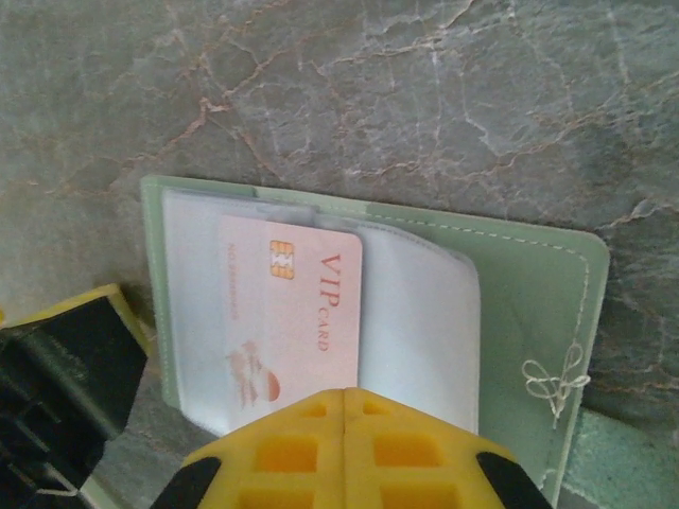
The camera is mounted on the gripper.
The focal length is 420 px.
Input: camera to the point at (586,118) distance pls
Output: 3.4 inches
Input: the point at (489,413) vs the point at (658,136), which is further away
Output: The point at (489,413)
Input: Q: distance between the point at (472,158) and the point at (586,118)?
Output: 1.0 inches
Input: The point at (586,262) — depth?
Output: 3.6 inches
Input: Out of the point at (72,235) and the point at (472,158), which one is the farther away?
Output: The point at (72,235)
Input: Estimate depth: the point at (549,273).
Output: 3.7 inches
